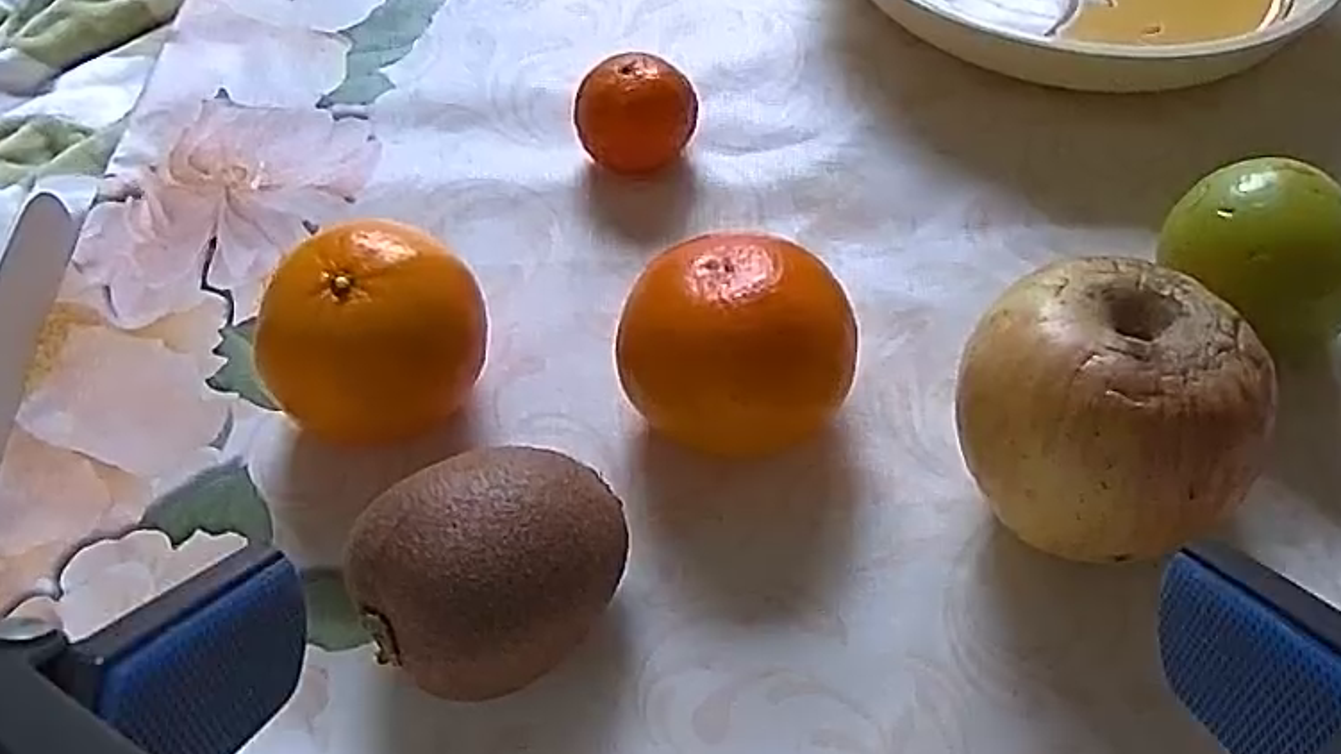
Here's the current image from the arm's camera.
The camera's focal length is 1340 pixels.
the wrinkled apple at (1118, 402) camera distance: 26.1 centimeters.
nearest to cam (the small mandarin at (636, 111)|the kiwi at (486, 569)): The kiwi.
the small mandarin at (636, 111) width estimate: 3.7 centimeters.
